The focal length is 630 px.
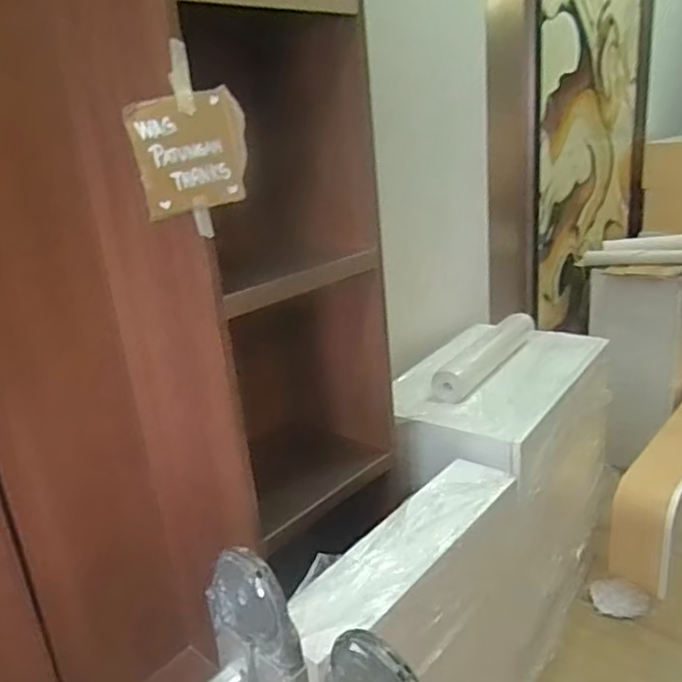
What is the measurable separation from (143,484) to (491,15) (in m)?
1.86

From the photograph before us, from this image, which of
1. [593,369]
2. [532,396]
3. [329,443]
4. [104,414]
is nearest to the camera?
[104,414]

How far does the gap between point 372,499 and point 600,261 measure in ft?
5.38

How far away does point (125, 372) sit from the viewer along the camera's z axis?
52.66 inches

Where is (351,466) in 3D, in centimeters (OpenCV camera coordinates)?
(2.4, 30.0, 150.5)

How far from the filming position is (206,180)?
98.8 centimetres

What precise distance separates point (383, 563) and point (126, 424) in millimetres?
627

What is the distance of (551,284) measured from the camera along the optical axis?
2706 millimetres

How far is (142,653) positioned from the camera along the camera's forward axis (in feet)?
4.71

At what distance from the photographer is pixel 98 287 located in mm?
1284

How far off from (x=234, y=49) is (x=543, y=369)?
47.44 inches

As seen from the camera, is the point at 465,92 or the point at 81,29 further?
the point at 465,92

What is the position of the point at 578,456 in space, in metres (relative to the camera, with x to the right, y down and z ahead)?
(0.736, 0.358, 1.947)

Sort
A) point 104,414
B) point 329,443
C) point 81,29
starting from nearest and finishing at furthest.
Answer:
point 81,29 → point 104,414 → point 329,443

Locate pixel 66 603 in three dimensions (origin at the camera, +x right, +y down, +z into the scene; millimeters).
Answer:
(-587, 563, 1349)

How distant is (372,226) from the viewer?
1304 millimetres

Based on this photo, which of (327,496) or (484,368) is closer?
(327,496)

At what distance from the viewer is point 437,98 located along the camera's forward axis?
2.11 meters

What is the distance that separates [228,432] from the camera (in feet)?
3.76

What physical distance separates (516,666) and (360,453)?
2.384ft

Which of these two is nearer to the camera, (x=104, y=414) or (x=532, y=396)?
(x=104, y=414)

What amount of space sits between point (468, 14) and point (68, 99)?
4.409ft

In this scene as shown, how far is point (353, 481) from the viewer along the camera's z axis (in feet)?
4.88
